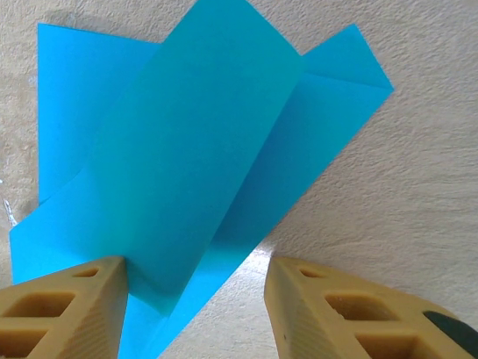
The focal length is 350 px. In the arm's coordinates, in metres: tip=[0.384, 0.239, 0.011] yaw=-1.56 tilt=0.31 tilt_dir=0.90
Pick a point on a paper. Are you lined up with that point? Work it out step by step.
Paper: at (89, 69)
Spot straight below the gripper: (201, 270)
Gap right in the picture ≈ -0.028 m
Gap up in the picture ≈ 0.053 m
Picture right, in the arm's axes = (cos(yaw), sin(yaw)) = (cos(-1.56), sin(-1.56)) = (0.011, -1.000)
Picture up, in the arm's axes = (-sin(yaw), cos(yaw)) = (1.000, 0.011)
Move = gap right × picture right + gap up × picture up = -0.028 × (0.011, -1.000) + 0.053 × (1.000, 0.011) = (0.053, 0.029) m
New position = tip + move = (0.384, 0.239) + (0.053, 0.029) = (0.437, 0.268) m
Distance to move = √(0.053² + 0.029²) = 0.060 m
Lined up (within 0.02 m)? 0.060 ≥ 0.02, so no
